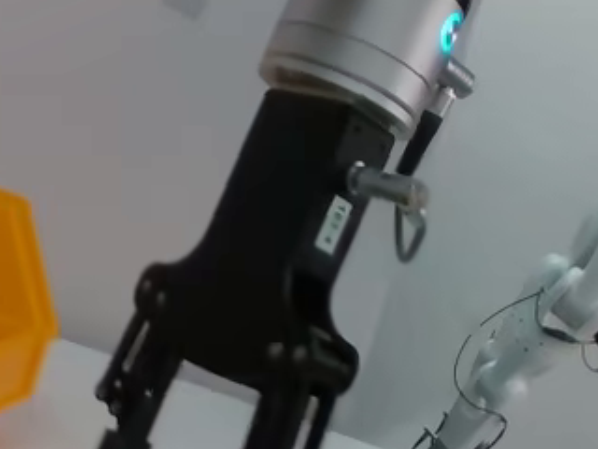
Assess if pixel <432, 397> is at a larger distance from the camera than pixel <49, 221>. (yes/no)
yes
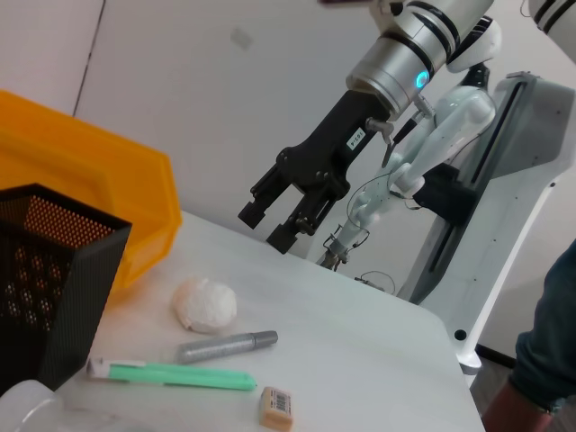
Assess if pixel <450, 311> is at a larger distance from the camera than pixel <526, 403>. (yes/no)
yes
